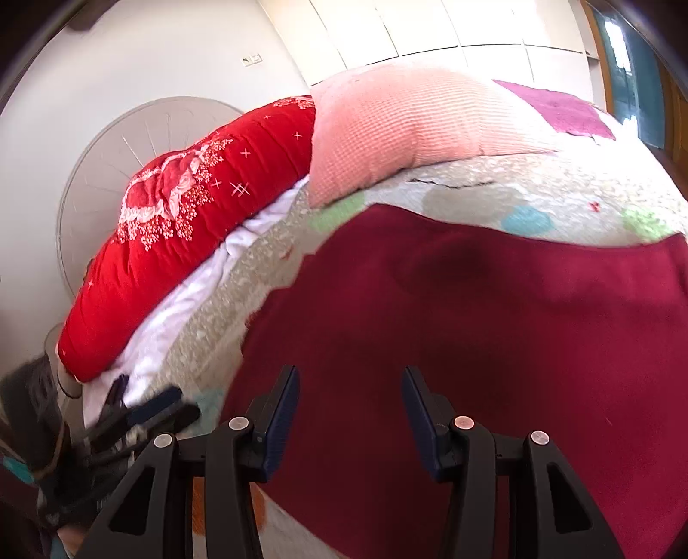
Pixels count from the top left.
Tell which is farther away: point (500, 186) or point (558, 233).
point (500, 186)
Check whether the distance from the camera to point (394, 164) exceeds 0.2m.
yes
Identify the one closer to the camera: point (416, 207) or point (121, 258).
point (416, 207)
Tell me how far into the scene point (390, 376) sits, measured from the camera. In m, please.
0.161m
Along the viewing direction, how far away is point (252, 443) in m?
0.072m
